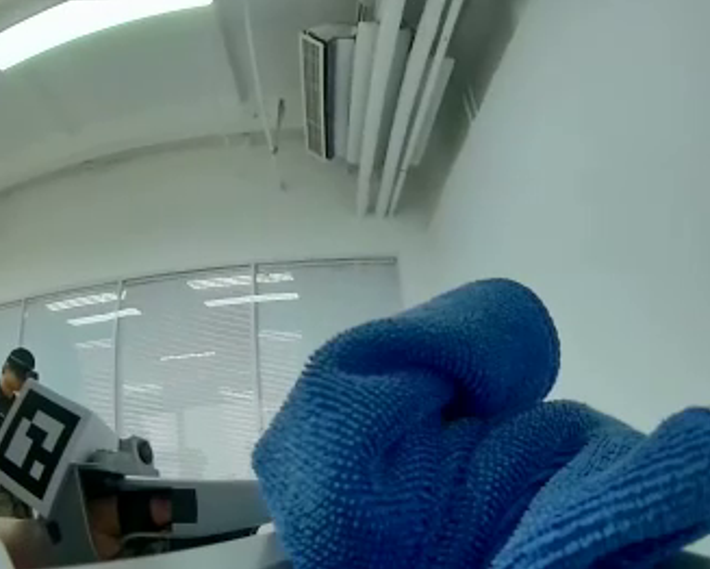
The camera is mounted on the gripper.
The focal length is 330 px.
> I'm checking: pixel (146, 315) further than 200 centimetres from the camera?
Yes
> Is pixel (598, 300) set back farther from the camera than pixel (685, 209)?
Yes
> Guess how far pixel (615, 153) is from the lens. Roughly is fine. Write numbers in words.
Seventy centimetres
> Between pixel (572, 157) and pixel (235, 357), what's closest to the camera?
Pixel (572, 157)
